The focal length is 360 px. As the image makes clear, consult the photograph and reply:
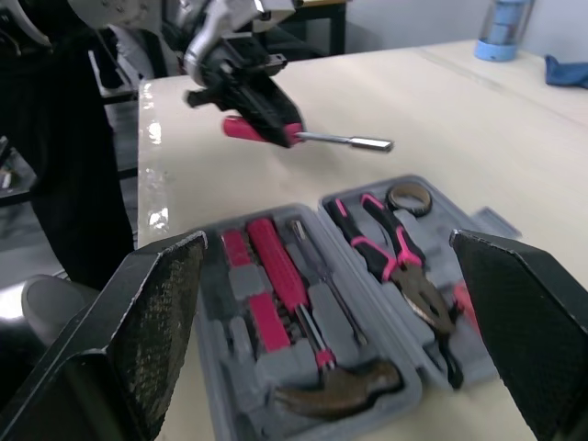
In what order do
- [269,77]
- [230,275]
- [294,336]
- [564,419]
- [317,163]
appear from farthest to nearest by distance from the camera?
[317,163], [269,77], [230,275], [294,336], [564,419]

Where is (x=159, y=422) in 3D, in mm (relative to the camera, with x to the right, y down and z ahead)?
(-26, 39, 68)

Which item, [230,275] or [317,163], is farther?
[317,163]

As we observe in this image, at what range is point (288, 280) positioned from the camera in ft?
0.88

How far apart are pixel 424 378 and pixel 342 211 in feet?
0.50

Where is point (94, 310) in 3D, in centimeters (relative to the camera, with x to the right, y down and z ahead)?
(-3.4, 1.5, 6.0)

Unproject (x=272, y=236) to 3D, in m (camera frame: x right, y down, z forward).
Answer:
(-0.020, 0.013, 0.306)

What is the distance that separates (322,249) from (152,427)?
235 mm

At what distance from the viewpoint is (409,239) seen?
29.6cm

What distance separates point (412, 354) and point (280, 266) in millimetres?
113

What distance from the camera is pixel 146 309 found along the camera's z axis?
0.212 ft

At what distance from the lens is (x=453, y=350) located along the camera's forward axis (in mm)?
228

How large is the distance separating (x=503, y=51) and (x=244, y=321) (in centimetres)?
69.6

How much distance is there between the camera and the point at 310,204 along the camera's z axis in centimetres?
36.2

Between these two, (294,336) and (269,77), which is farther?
(269,77)

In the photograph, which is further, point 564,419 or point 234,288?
point 234,288

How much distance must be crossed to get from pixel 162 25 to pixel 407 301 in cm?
32.0

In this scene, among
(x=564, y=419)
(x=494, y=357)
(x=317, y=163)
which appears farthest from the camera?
(x=317, y=163)

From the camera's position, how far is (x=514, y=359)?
74mm

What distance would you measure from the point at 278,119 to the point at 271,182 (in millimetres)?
75

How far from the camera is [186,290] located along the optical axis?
8.6cm

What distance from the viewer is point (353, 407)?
20.2 cm

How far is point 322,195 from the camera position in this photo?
0.37m
